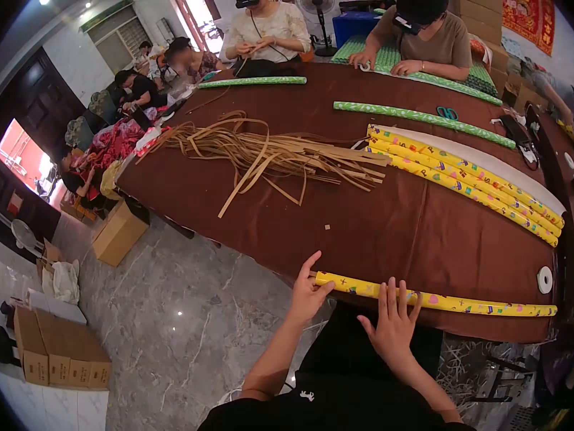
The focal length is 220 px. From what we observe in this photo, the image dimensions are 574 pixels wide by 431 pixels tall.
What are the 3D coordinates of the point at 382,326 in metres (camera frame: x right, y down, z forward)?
(0.176, 0.207, 0.344)

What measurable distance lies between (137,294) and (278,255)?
1634mm

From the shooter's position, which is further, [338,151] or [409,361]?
[338,151]

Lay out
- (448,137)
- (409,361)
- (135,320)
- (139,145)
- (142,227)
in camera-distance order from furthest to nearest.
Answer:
(142,227) > (135,320) > (139,145) > (448,137) > (409,361)

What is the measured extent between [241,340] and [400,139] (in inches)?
49.69

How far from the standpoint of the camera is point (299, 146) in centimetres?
61.4

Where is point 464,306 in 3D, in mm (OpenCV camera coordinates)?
(356, 182, 306)

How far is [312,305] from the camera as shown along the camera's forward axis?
1.254 feet

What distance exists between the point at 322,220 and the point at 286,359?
0.319 m

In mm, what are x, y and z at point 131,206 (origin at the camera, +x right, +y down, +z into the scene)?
(-1326, -77, 1540)

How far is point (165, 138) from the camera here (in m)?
0.874

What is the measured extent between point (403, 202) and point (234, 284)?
111.4 centimetres

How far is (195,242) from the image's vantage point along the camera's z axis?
4.994 ft

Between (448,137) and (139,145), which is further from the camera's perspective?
(139,145)

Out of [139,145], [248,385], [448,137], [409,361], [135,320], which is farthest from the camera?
[135,320]

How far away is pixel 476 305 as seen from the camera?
0.973 feet

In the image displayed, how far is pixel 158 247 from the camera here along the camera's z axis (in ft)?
5.195

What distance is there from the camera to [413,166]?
19.33 inches

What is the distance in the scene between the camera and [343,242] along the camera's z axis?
1.545 feet

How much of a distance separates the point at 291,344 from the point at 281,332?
33 mm

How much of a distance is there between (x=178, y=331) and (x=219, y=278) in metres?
0.507

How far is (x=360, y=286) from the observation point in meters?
0.394

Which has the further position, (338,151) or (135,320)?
(135,320)
